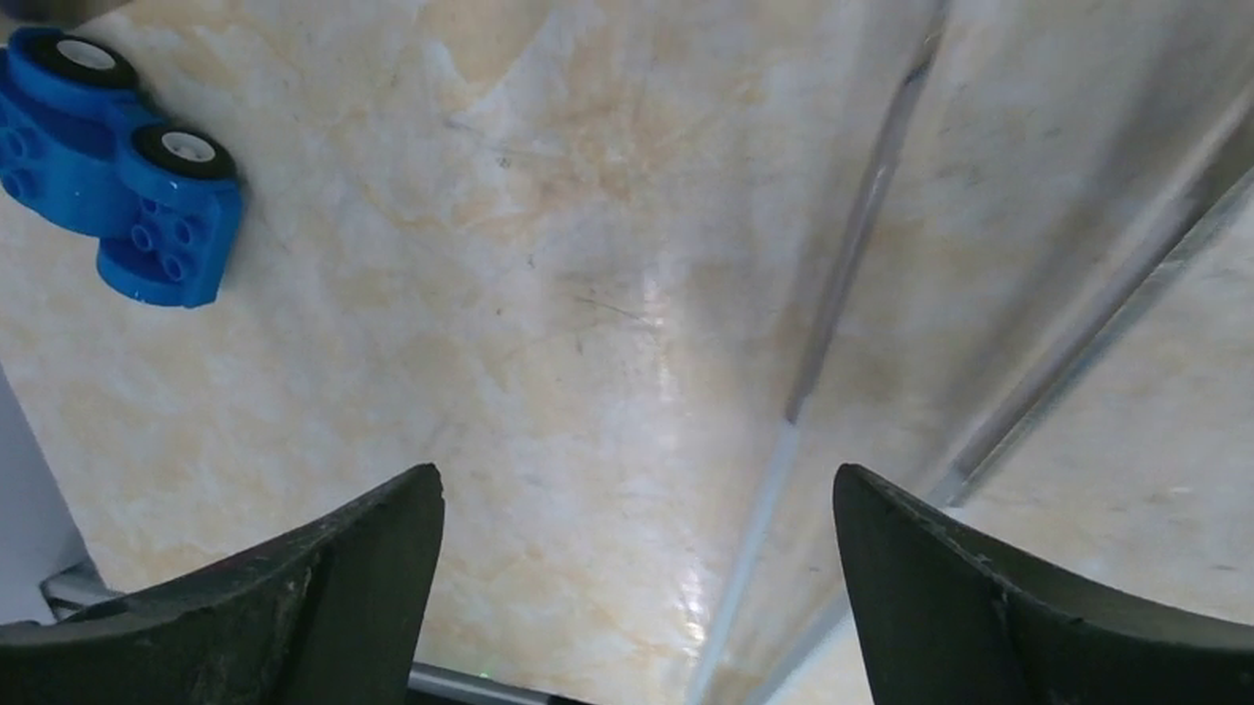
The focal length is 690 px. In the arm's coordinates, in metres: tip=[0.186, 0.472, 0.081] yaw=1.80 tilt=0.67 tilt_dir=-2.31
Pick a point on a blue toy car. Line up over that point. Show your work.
Blue toy car: pixel (116, 173)
Going straight down, the gripper lands at: (727, 395)
Error right in the image ≈ -0.201 m
Error up in the image ≈ 0.060 m
Image right, in the arm's axes = (cos(yaw), sin(yaw)) = (cos(1.80), sin(1.80)) = (-0.227, 0.974)
Image up, in the arm's axes = (-sin(yaw), cos(yaw)) = (-0.974, -0.227)
Move = error right × image right + error up × image up = -0.201 × (-0.227, 0.974) + 0.060 × (-0.974, -0.227) = (-0.013, -0.209) m
Goal = tip + move = (0.186, 0.472) + (-0.013, -0.209) = (0.173, 0.263) m
Length of the move = √((-0.013)² + (-0.209)²) = 0.209 m
Already lined up (within 0.02 m)? 0.209 ≥ 0.02, so no
